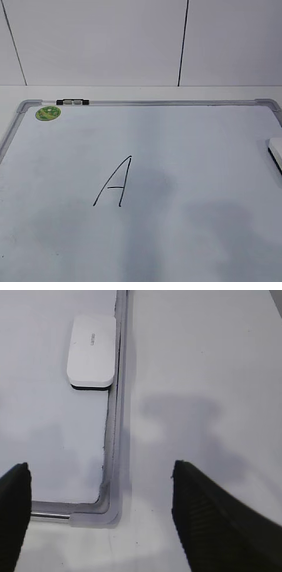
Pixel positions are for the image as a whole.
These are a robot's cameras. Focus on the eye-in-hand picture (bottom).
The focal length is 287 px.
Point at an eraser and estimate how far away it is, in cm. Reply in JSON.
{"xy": [92, 350], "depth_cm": 38.0}
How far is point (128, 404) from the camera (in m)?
0.381
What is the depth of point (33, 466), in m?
0.322
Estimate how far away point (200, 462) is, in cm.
33.5
